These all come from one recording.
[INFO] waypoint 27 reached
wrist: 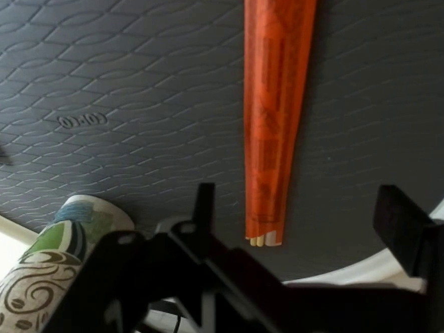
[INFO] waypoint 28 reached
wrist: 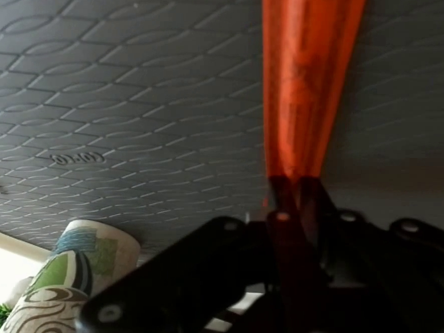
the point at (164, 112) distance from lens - 6.3 inches
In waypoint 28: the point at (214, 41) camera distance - 4.9 inches
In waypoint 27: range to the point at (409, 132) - 6.7 inches
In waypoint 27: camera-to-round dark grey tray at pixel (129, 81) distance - 7.6 inches
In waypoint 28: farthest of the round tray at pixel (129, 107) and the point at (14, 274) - the point at (14, 274)
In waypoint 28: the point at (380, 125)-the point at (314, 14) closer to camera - the point at (314, 14)
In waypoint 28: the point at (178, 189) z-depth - 8.3 inches
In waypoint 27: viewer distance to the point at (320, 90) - 6.6 inches
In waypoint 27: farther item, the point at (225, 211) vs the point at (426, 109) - the point at (225, 211)
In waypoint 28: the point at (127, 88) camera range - 6.0 inches
